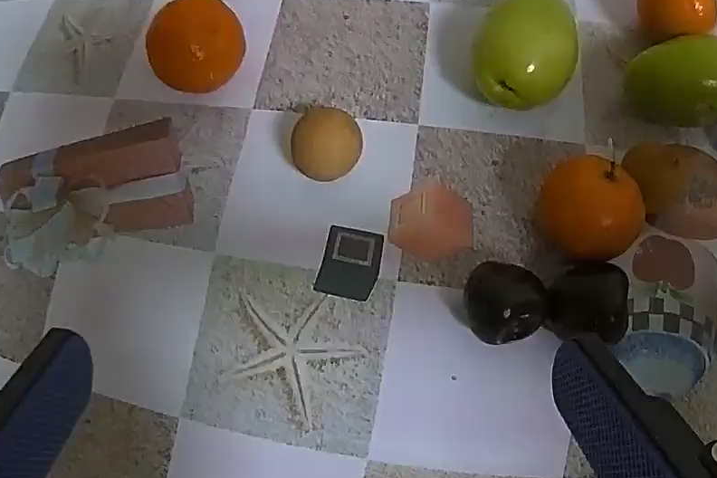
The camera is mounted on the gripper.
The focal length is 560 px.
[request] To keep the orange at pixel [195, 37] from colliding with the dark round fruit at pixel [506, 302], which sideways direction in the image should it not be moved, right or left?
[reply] right
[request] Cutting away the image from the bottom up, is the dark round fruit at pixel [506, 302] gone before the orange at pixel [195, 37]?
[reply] yes
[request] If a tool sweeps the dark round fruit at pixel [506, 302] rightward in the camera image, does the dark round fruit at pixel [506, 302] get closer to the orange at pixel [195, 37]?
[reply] no
